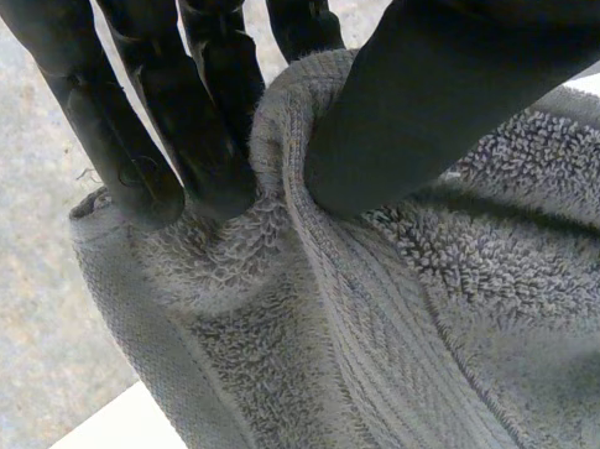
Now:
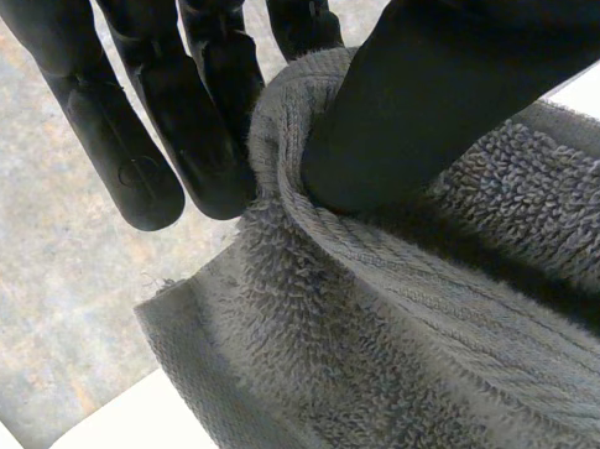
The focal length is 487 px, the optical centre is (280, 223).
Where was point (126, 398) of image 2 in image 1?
out of view
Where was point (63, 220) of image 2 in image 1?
out of view
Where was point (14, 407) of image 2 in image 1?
out of view
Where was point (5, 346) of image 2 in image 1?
out of view
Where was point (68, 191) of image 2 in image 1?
out of view
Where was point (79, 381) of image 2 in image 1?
out of view
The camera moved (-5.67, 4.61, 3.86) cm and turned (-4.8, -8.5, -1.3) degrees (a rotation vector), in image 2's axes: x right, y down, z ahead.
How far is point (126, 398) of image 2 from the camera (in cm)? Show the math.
In image 1: out of view, so can't triangulate
Depth by eye ≈ 62.0 cm
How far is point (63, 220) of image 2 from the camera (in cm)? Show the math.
In image 1: out of view, so can't triangulate
Depth by eye ≈ 60.6 cm
